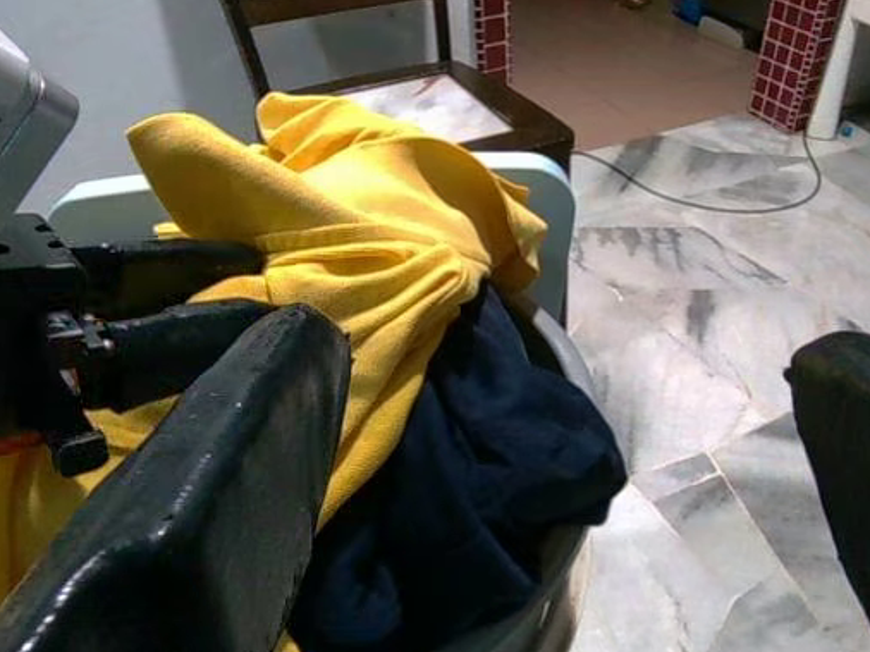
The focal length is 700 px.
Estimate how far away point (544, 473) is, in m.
0.26
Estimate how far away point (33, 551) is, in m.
0.21
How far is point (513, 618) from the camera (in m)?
0.27
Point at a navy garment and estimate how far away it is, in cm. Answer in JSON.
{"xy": [506, 455], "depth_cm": 25.9}
